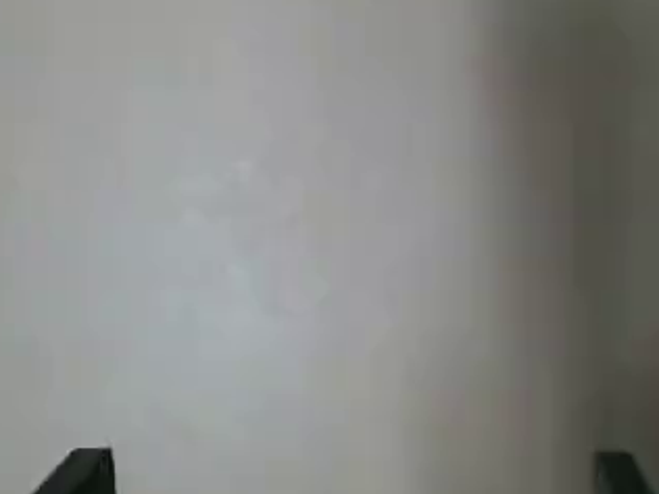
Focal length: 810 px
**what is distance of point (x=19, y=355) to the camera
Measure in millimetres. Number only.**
638

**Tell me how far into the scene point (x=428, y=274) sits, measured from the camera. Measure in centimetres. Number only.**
59.6

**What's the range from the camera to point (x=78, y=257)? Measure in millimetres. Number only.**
615

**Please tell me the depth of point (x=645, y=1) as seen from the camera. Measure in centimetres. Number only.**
53.4

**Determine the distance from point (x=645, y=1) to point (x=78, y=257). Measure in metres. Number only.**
0.447

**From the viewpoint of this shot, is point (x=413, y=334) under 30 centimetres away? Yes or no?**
No

